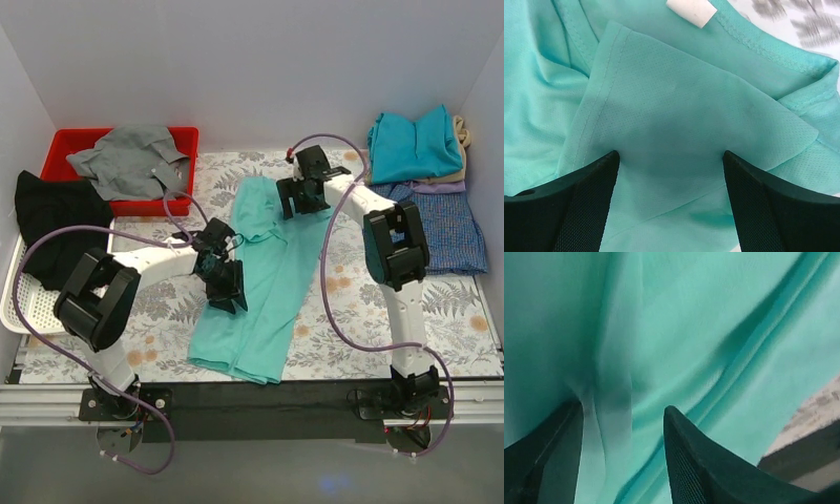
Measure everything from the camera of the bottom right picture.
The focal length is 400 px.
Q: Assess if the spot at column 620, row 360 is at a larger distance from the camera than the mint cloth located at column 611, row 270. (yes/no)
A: yes
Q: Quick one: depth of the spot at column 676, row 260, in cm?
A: about 12.1 cm
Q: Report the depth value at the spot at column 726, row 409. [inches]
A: about 7.6 in
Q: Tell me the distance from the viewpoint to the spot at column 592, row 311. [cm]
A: about 11.9 cm
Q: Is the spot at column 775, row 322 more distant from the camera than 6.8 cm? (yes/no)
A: yes
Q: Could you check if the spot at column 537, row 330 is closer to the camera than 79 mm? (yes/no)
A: no
